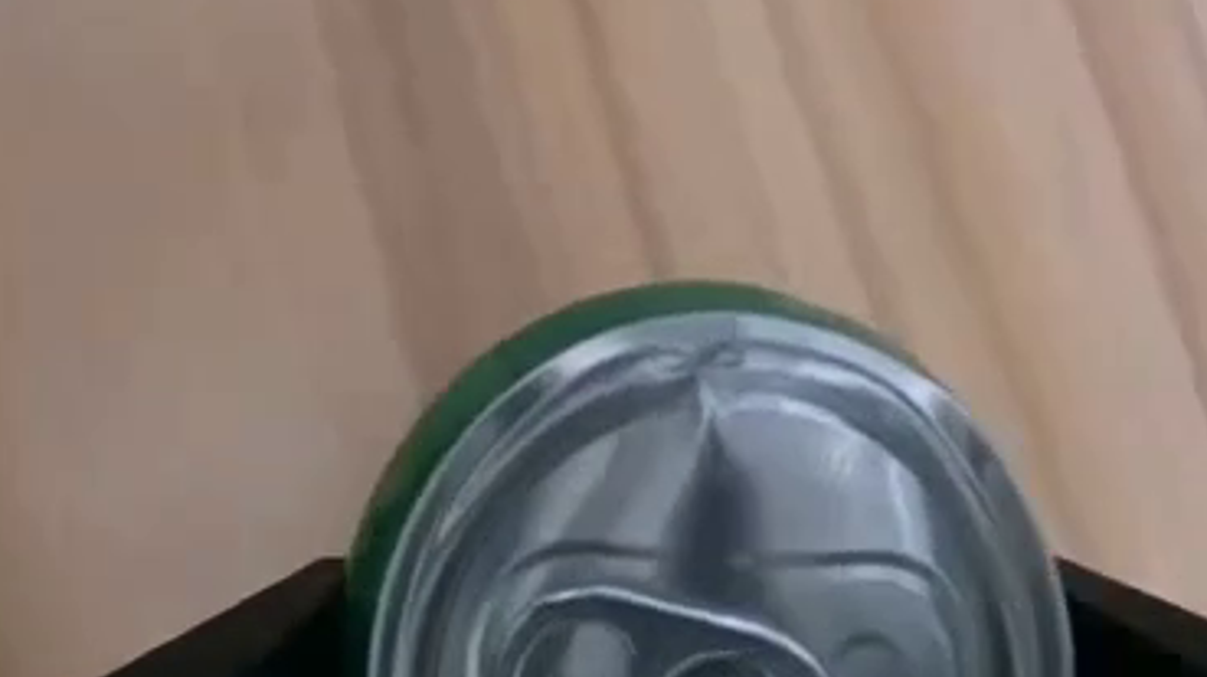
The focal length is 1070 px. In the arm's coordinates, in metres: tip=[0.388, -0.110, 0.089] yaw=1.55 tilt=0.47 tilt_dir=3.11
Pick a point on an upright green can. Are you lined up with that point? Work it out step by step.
Upright green can: at (711, 675)
Where the gripper would land: (700, 591)
Offset right in the image ≈ -0.003 m
Offset up in the image ≈ -0.005 m
Image right, in the arm's axes = (cos(yaw), sin(yaw)) = (cos(1.55), sin(1.55)) = (0.021, 1.000)
Image up, in the arm's axes = (-sin(yaw), cos(yaw)) = (-1.000, 0.021)
Move = offset right × image right + offset up × image up = -0.003 × (0.021, 1.000) + (-0.005) × (-1.000, 0.021) = (0.005, -0.003) m
Goal = tip + move = (0.388, -0.110) + (0.005, -0.003) = (0.393, -0.113) m
Distance to move = √(0.005² + (-0.003)²) = 0.006 m
Lined up (within 0.02 m)? 0.006 < 0.02, so yes
